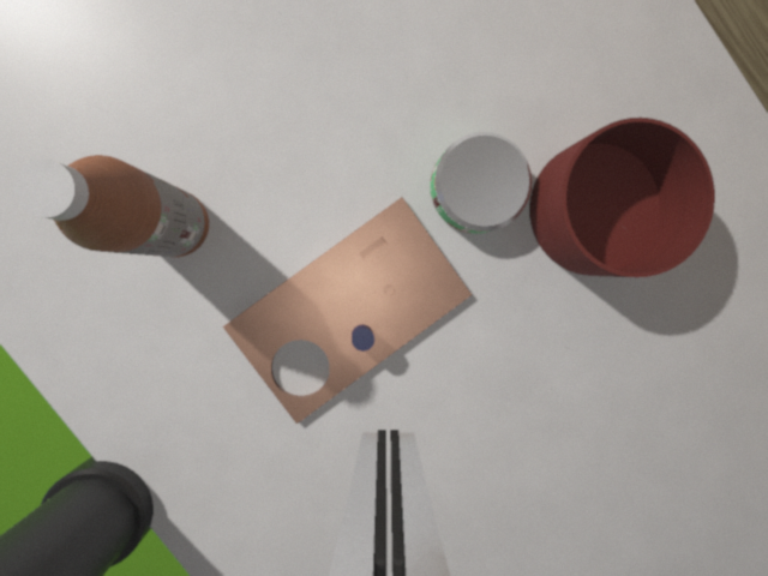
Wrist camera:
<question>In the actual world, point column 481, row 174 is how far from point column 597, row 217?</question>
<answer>About 124 mm</answer>
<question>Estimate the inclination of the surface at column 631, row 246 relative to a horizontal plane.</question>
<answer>About 0 degrees</answer>
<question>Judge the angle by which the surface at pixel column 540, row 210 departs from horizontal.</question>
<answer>About 89 degrees</answer>
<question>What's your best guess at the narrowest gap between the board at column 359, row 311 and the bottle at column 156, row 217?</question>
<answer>About 69 mm</answer>
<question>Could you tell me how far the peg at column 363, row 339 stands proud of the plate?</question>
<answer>About 27 mm</answer>
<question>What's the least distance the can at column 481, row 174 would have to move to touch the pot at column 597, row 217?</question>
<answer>About 10 mm</answer>
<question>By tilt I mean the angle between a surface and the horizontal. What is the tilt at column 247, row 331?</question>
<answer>About 0 degrees</answer>
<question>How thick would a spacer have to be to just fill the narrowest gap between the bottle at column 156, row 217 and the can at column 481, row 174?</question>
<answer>About 200 mm</answer>
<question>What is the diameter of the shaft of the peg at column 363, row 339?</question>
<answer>About 20 mm</answer>
